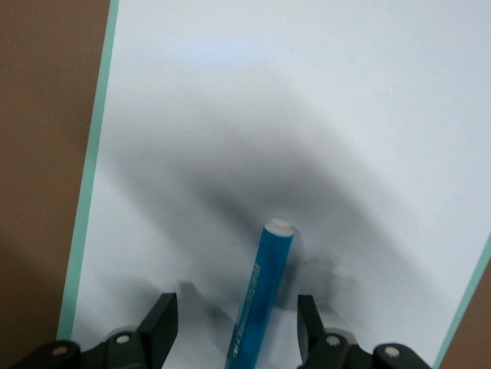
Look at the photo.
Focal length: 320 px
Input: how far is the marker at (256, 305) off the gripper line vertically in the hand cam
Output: Approximately 4 mm up.
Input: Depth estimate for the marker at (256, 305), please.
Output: Maybe 162 mm.
